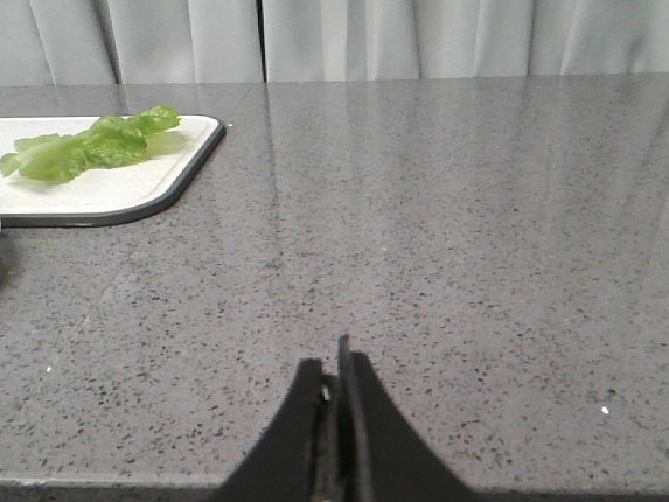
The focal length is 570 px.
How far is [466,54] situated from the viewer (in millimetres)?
720

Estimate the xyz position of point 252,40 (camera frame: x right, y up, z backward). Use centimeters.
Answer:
(-10.4, 26.9, -73.1)

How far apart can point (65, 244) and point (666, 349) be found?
0.325 m

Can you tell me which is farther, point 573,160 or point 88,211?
point 573,160

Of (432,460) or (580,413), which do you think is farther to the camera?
(580,413)

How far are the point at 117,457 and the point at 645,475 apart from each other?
180mm

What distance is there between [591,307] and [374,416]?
0.224 metres

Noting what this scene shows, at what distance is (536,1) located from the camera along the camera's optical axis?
2.273 feet

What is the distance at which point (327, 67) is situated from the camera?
74.7 cm

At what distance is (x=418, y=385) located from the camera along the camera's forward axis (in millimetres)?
233

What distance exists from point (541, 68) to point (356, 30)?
0.779ft

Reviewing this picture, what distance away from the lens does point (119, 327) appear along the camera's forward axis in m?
0.273

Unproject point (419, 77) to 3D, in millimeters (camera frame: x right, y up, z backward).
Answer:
(109, 223, -740)

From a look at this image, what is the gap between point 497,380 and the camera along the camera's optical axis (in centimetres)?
23.6

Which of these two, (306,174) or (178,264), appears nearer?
(178,264)

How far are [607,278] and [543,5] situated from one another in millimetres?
513

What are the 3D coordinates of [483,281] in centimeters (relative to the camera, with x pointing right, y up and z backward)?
(7.8, -1.6, -30.2)

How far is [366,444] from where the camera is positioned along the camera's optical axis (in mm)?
81

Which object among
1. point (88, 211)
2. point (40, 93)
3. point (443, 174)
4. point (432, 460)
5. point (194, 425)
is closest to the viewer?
point (432, 460)

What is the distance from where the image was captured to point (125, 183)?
42.0 centimetres

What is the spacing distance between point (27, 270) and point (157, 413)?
15.4cm

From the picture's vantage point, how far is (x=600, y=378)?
23.5cm

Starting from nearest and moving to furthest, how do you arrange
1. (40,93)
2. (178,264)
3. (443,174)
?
(178,264) < (443,174) < (40,93)
